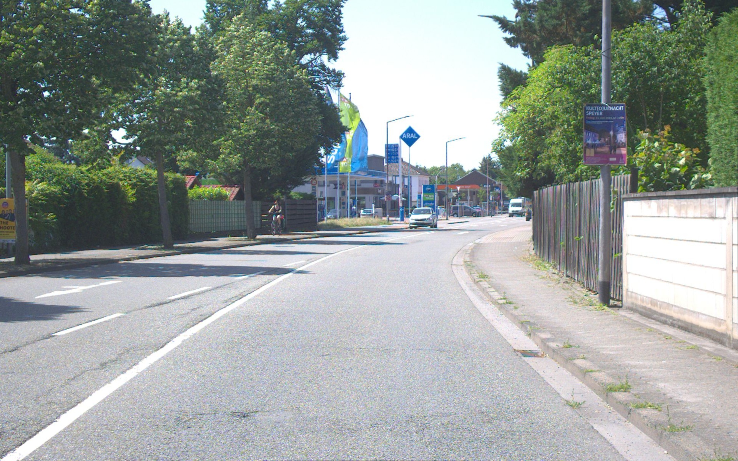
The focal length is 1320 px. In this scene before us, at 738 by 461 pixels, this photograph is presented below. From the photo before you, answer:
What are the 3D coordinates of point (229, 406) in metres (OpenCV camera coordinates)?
(-1.04, 1.35, 9.93)

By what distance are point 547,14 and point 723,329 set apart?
25440 millimetres

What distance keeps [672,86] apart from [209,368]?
13430 mm

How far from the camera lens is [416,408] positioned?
9.99m

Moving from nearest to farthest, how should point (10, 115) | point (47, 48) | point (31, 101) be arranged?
point (47, 48), point (31, 101), point (10, 115)

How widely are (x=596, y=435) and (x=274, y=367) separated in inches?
168

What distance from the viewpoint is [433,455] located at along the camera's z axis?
8082 mm

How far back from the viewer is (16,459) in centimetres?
782

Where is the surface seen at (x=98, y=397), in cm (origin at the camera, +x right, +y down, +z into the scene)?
(-210, 134, 1032)

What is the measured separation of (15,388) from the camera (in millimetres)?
10852

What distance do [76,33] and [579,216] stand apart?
12192 millimetres

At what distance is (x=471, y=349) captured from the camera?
14275 mm

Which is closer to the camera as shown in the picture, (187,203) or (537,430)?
(537,430)

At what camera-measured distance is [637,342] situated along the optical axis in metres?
13.9

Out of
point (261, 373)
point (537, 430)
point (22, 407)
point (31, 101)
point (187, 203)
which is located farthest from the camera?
point (187, 203)

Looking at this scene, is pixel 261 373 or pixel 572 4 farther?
pixel 572 4

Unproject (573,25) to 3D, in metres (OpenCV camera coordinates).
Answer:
(5.61, -5.40, 35.69)

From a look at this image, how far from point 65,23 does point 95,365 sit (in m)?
18.4

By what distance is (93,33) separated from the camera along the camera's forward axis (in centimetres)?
2944

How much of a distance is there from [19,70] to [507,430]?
75.2 ft

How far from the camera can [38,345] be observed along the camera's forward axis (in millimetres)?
14013

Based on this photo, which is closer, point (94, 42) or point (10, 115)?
point (94, 42)

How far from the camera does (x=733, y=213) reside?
13.0 metres
